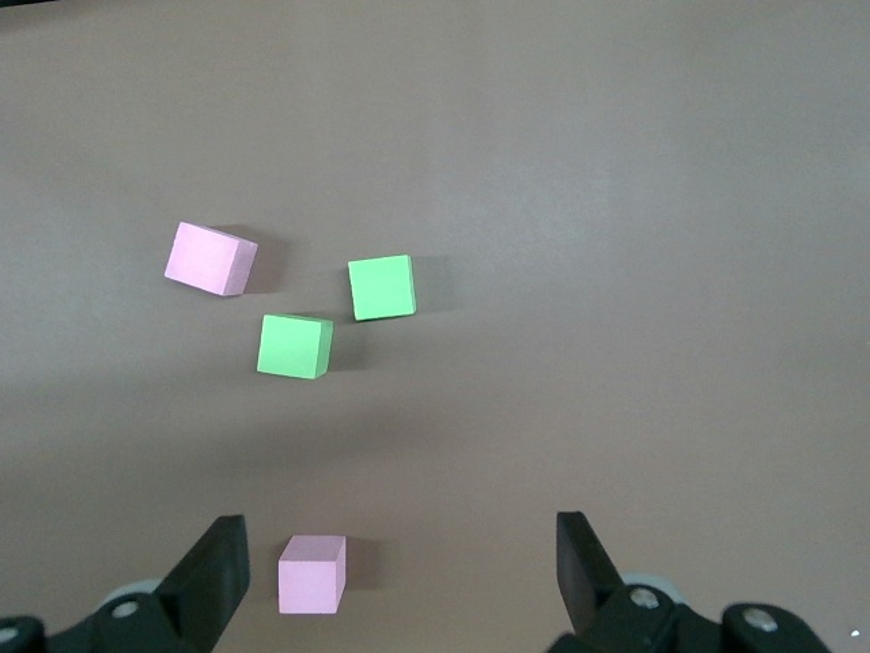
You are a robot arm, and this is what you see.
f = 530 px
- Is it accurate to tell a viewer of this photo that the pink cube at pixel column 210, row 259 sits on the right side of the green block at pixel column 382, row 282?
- No
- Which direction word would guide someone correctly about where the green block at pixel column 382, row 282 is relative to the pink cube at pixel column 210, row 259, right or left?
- Right
